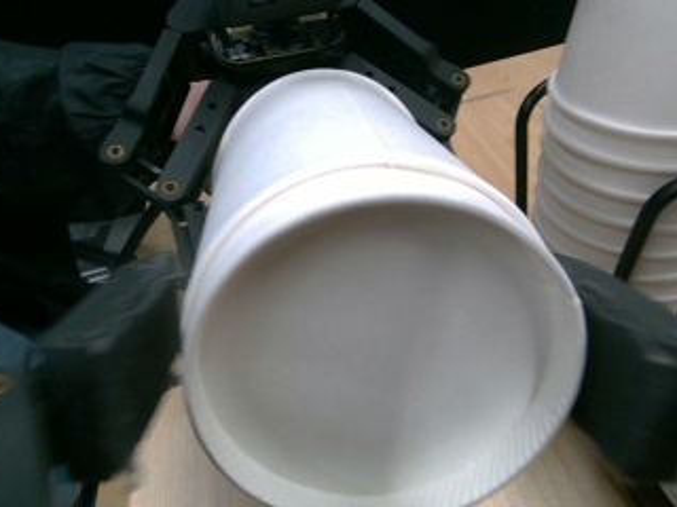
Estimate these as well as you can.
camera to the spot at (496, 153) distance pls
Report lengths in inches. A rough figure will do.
Approximately 16 in.

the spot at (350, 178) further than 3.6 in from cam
No.

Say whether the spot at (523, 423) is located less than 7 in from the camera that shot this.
Yes.

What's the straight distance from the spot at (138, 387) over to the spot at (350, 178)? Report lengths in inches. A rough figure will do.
Approximately 2 in.

